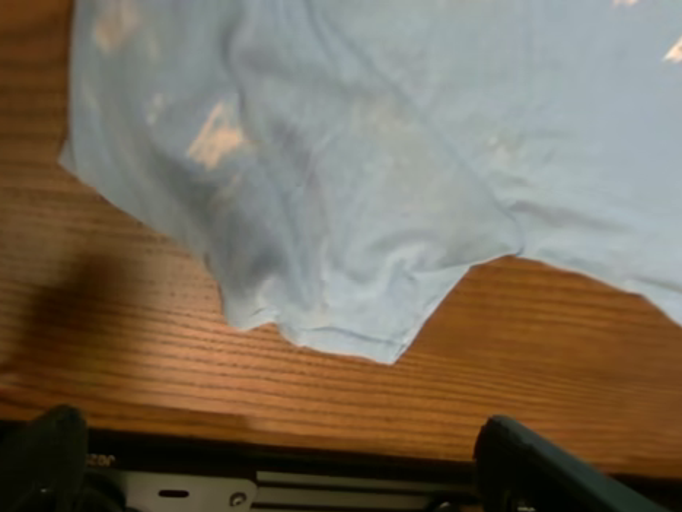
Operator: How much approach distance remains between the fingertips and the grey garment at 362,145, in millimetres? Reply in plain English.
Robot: Projected onto the approach axis, the distance from the fingertips to the grey garment at 362,145 comes to 133 mm.
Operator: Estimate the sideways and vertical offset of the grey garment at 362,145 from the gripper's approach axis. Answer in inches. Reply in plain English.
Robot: To line the gripper up with the grey garment at 362,145 in its own frame, it should move 1.3 in right and 1.1 in up.
